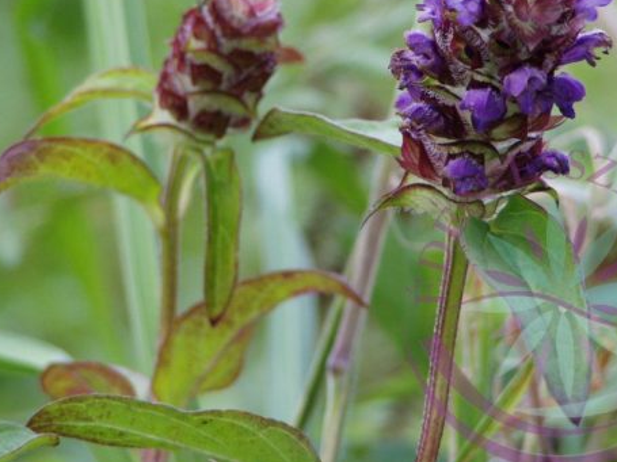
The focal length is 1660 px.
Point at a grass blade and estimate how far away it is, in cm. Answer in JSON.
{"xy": [115, 49], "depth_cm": 23.5}
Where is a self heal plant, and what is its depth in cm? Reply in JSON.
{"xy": [488, 114], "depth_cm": 16.1}
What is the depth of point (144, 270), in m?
0.227
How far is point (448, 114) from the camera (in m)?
0.165
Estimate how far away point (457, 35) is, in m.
0.164
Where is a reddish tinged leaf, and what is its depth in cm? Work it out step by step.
Pixel: (229, 335)
Opposite edges: (153, 386), (330, 273)
Size in the image = √((330 − 153)² + (386 − 273)²) = 210 px
True size ≈ 2.4 cm
Depth = focal length × true size / size in the image = 1660 × 2.4 / 210 = 19.0 cm
